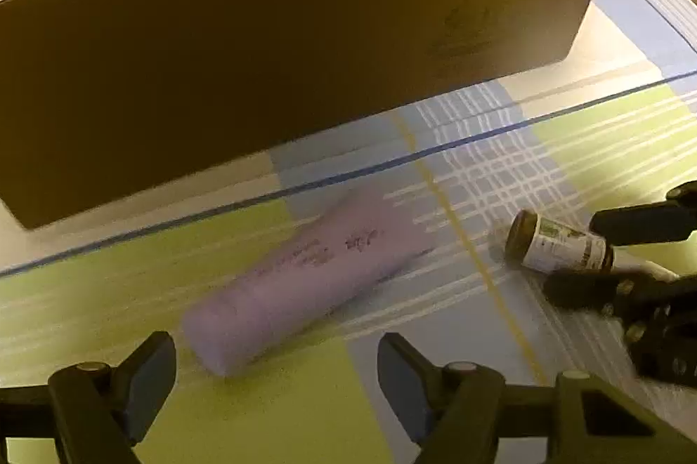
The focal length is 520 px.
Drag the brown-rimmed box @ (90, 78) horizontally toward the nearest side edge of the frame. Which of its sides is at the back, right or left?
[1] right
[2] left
[1] right
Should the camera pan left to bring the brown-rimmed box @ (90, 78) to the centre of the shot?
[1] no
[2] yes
[2] yes
